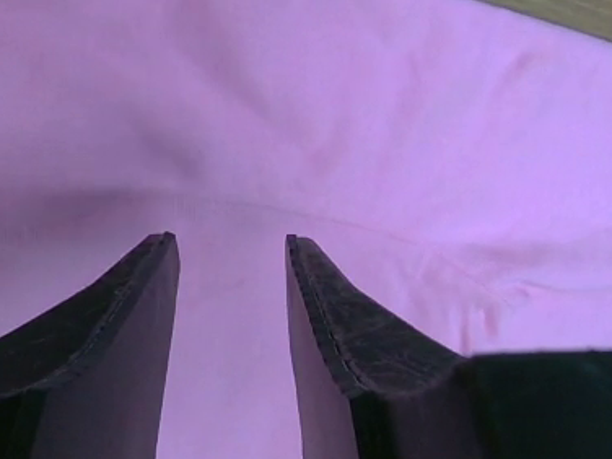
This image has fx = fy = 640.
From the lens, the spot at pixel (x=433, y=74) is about 21.1 cm away.
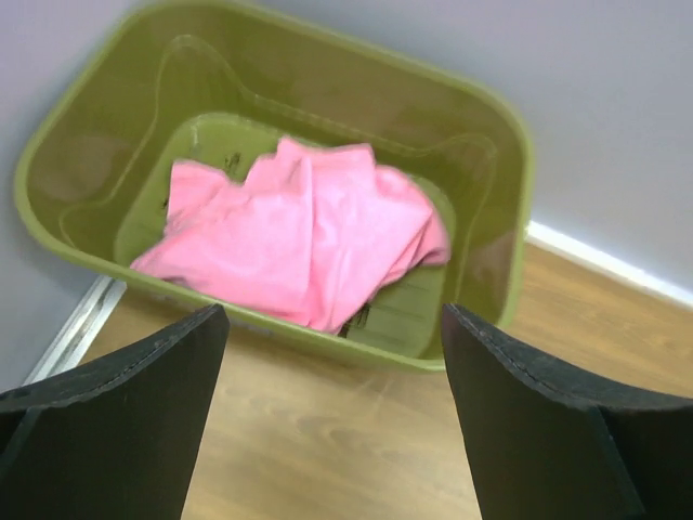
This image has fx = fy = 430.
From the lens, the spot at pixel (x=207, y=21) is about 40.4 cm away.
